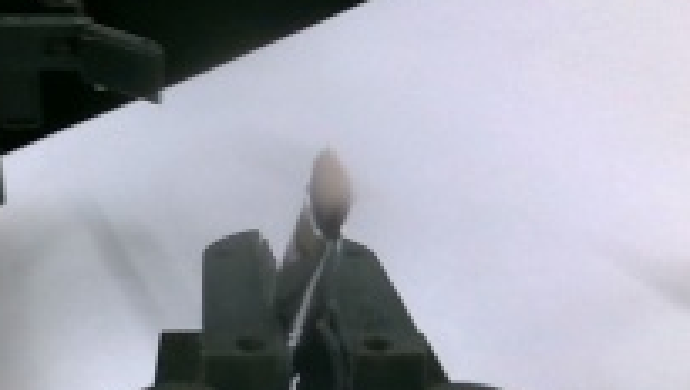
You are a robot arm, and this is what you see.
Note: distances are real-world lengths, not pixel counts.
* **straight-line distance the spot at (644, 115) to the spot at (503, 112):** 6.4 cm
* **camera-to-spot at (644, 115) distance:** 36.5 cm
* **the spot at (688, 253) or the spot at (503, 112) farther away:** The spot at (503, 112)
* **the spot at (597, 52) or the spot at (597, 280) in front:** The spot at (597, 280)
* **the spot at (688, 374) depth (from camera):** 24.1 cm
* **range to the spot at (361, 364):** 7.6 cm
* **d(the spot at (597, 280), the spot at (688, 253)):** 3.3 cm
